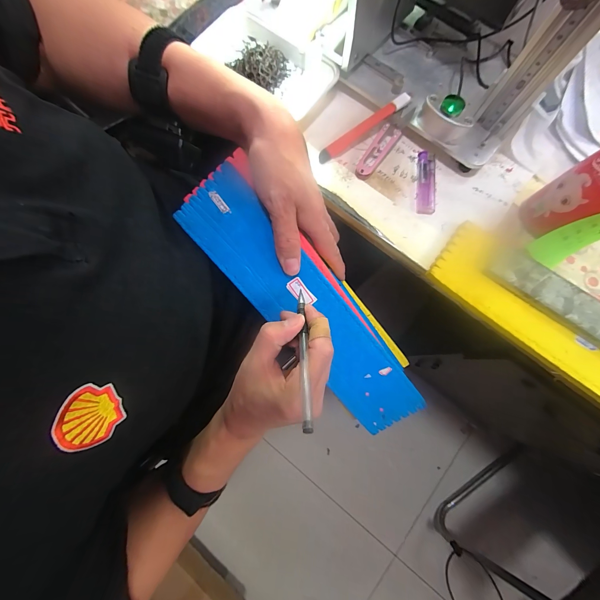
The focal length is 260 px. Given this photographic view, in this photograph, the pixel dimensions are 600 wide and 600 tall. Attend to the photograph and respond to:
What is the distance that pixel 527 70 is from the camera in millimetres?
245

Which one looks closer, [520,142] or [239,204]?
[239,204]

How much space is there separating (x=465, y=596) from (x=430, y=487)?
0.725ft

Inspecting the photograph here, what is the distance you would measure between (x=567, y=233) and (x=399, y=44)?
30.0 centimetres

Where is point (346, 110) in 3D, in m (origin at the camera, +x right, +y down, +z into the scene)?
(0.060, -0.242, 0.337)

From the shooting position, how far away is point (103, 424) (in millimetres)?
171

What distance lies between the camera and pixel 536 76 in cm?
24.5

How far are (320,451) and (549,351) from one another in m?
0.761

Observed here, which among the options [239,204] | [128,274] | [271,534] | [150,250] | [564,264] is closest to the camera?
[128,274]

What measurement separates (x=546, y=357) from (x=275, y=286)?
279mm

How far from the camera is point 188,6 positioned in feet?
1.238

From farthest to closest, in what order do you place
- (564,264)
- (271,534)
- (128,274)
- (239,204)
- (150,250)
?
(271,534) → (564,264) → (239,204) → (150,250) → (128,274)

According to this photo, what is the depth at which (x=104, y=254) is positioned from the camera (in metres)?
0.181

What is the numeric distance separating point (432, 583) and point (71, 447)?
1.016 meters

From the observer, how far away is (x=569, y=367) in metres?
0.256

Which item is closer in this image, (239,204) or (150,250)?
(150,250)

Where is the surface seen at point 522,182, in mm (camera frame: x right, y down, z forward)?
(262, -139, 311)

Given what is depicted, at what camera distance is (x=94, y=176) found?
0.627 ft

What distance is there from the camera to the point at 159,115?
0.259 metres

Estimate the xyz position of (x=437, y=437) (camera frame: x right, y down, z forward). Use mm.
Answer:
(455, 454, 870)

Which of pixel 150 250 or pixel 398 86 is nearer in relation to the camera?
pixel 150 250

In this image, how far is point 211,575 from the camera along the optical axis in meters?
0.622

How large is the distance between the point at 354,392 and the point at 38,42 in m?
0.448
